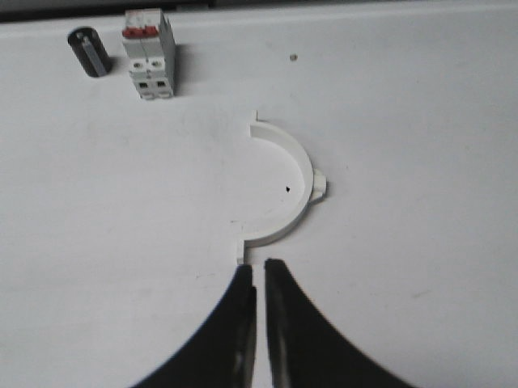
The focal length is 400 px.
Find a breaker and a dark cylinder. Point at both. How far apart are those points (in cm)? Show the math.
Breaker: at (148, 40), depth ≈ 36.5 cm
Dark cylinder: at (85, 42), depth ≈ 38.8 cm
Gap in the image plane ≈ 6.7 cm
Depth gap = 38.8 - 36.5 = 2.3 cm
Total distance = √(gap in the image plane² + depth gap²) = √(6.7² + 2.3²) = 7.1 cm
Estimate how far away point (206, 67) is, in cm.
43.1
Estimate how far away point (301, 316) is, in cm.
8.3
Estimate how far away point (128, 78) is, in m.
0.426
